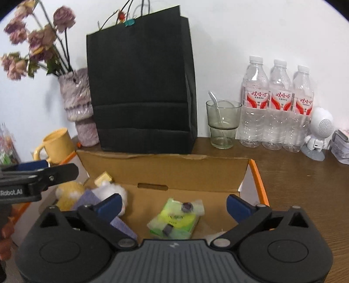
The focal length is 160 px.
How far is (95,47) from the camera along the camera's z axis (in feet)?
0.95

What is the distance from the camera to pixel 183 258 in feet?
0.16

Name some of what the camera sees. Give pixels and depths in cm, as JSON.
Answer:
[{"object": "open cardboard box", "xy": [196, 174], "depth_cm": 25.7}, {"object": "green tissue pack", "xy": [176, 220], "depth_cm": 20.2}]

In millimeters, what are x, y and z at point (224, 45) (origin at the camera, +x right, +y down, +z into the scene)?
(120, -271, 311)

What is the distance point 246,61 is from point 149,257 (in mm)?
424

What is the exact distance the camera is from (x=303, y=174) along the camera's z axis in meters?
0.28

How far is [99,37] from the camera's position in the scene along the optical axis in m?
0.27

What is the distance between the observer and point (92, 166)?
0.994 ft

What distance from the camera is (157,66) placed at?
11.10 inches

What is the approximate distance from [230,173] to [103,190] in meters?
0.20

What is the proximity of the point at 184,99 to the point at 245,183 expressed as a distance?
7.43 inches

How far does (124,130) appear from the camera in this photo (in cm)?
38.2

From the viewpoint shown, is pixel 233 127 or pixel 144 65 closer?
pixel 144 65

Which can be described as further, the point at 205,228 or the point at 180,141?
the point at 180,141

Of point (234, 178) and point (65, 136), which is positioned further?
point (65, 136)

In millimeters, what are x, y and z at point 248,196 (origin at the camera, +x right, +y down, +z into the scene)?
(104, 57, 211)

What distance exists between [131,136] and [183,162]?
0.624 feet

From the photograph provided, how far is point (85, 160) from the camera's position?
11.72 inches
